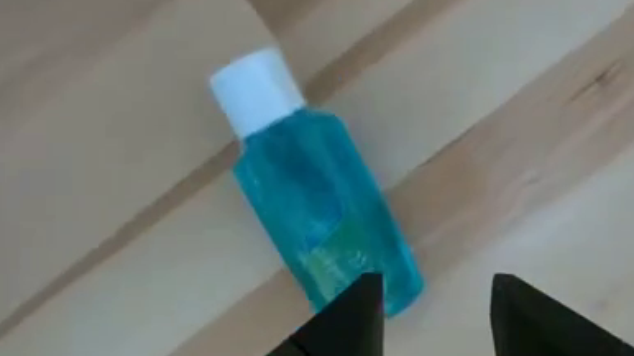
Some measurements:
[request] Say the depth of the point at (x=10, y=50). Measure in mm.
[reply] roughly 169 millimetres
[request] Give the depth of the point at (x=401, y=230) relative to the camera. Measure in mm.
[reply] roughly 175 millimetres
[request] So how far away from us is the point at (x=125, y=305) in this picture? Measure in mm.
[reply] roughly 181 millimetres
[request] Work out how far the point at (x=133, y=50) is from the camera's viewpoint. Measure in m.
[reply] roughly 0.167 metres
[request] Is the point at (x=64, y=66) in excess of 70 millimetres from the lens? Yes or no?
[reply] yes
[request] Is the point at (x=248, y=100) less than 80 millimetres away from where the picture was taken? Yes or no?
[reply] no
